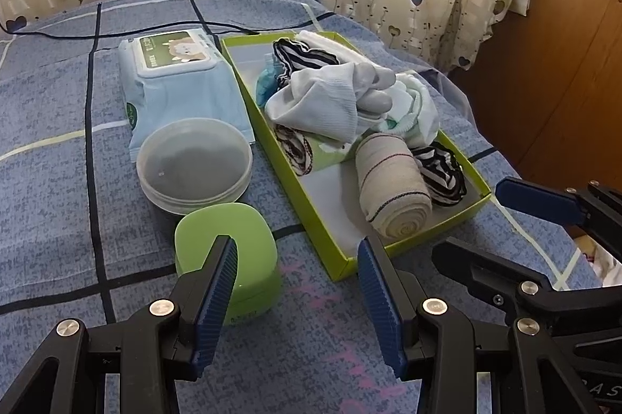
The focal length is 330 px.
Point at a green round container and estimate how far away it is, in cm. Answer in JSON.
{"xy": [256, 290], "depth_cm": 14.4}
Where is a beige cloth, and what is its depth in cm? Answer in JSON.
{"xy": [395, 201], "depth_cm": 19.9}
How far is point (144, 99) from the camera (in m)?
0.215
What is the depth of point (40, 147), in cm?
23.8
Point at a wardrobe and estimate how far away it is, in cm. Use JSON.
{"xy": [570, 91], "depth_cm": 66.3}
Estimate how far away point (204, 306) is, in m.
0.078
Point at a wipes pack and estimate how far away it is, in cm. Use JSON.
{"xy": [173, 76], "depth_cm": 22.6}
